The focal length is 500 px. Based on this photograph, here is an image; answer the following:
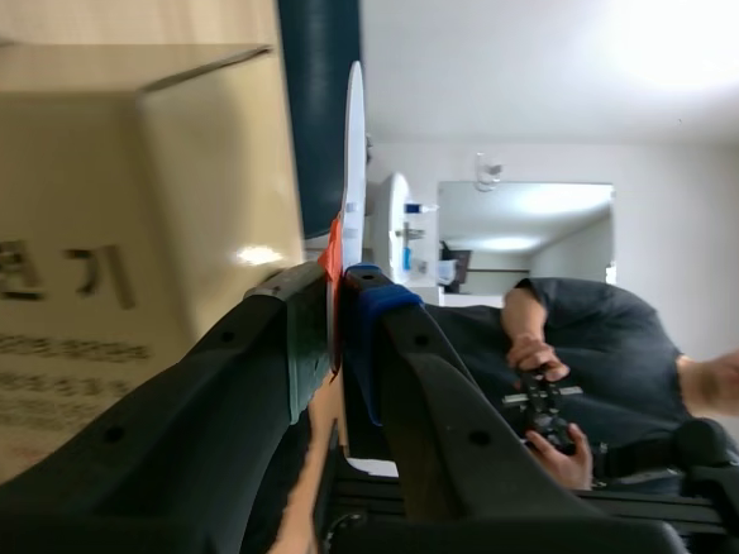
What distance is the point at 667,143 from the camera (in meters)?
2.421

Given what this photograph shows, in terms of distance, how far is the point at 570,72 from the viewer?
185.3 cm

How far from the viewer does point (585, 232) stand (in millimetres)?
2722

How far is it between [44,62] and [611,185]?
2703 millimetres

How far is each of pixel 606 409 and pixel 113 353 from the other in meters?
1.117

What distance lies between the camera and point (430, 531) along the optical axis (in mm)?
42

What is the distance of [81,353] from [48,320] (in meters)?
0.014

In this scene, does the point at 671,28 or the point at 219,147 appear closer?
the point at 219,147

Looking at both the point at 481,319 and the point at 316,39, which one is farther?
the point at 481,319

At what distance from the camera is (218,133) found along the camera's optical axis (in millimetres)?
158

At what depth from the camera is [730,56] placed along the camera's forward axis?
165.7cm

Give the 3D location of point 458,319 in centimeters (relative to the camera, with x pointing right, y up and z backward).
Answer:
(21.7, -10.3, -119.8)

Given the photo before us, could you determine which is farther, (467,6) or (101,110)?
(467,6)

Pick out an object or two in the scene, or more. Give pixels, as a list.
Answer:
- paddle (351, 158)

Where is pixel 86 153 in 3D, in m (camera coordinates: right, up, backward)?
(-0.069, 0.030, -0.122)

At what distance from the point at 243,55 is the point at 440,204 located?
262.7cm

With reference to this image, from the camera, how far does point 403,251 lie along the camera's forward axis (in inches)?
99.51

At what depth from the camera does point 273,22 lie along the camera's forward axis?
49.9cm
